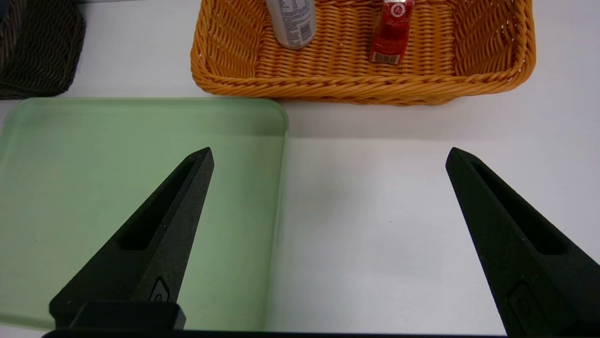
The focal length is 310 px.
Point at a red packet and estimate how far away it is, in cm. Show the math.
Position in the image: (392, 29)
Edges: (375, 27), (409, 34)
Apparent size = √((409 - 375)² + (34 - 27)²) = 35 px
Actual size ≈ 3.1 cm
Distance from the camera = focal length × actual size / apparent size = 310 × 3.1 / 35 = 27.5 cm
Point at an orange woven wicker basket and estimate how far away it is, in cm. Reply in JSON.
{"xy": [469, 57], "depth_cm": 30.2}
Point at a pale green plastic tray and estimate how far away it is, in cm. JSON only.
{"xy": [92, 150], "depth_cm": 37.6}
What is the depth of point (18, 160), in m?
0.388
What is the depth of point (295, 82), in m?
0.260
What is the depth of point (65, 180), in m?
0.370
